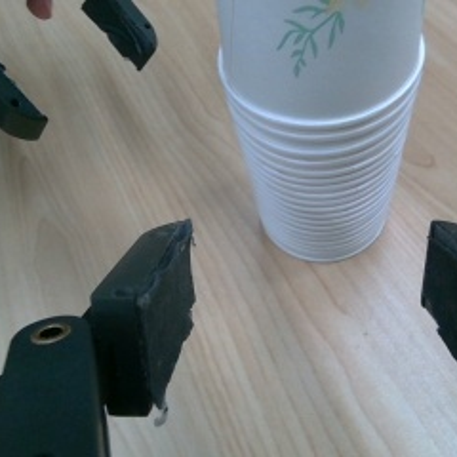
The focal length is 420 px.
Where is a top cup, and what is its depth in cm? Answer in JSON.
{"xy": [318, 54], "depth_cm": 11.1}
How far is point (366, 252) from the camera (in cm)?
22.5
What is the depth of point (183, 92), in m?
0.297
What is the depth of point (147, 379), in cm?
7.0
